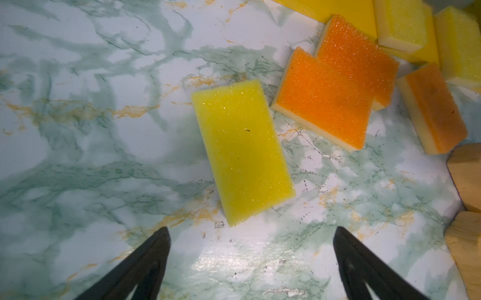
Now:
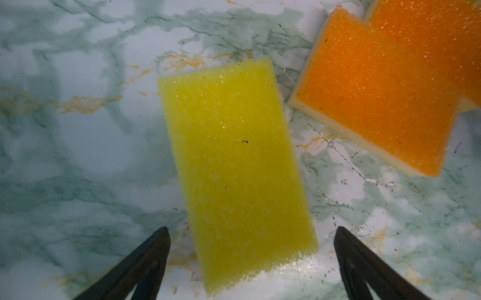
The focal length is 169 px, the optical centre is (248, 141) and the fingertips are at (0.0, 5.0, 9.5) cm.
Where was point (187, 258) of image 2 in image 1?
[210, 212]
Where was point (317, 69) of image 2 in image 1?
[288, 85]
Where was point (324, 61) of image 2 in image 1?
[292, 80]
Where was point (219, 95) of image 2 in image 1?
[230, 102]
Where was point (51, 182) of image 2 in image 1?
[113, 166]
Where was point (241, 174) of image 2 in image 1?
[247, 151]
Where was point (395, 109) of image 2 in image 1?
[335, 109]
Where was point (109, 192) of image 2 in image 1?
[154, 170]
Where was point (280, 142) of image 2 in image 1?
[268, 131]
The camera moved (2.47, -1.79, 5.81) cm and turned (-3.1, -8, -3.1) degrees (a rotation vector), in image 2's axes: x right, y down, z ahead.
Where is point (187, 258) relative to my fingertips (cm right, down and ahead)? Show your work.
Match in image 1: (210, 212)
Lens distortion: small
With the camera's turn undone = (210, 212) rotated by (3.1, 8, 3.1) degrees = (231, 199)
Shift in y = 199 - 258 = -59 px
Pixels from centre = 199 - 141 = 58 px
Depth = (focal length · move down - pixels from centre · move ahead) / shift = (169 · (-1.79) - 58 · 5.81) / (-59) = (-302.51 - 336.98) / (-59) = -639.49 / (-59) = 10.8 cm
Right of the camera ≈ -3.9 cm
Down from the camera ≈ 7.1 cm
Offset = (right, down, depth) - fingertips = (-3.9, 7.1, 10.8) - (0.0, 5.0, 9.5) = (-3.9, 2.1, 1.3) cm
Between the fingers? no
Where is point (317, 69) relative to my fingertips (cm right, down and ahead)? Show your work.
Match in image 1: (288, 85)
Lens distortion: small
With the camera's turn undone = (288, 85) rotated by (3.1, 8, 3.1) degrees = (319, 75)
Shift in y = 75 - 69 = 6 px, too small to triangulate
Estimated depth ≈ 11.4 cm
Right of the camera ≈ 4.6 cm
Down from the camera ≈ -4.5 cm
Offset = (right, down, depth) - fingertips = (4.6, -4.5, 11.4) - (0.0, 5.0, 9.5) = (4.6, -9.5, 1.9) cm
Between the fingers? no
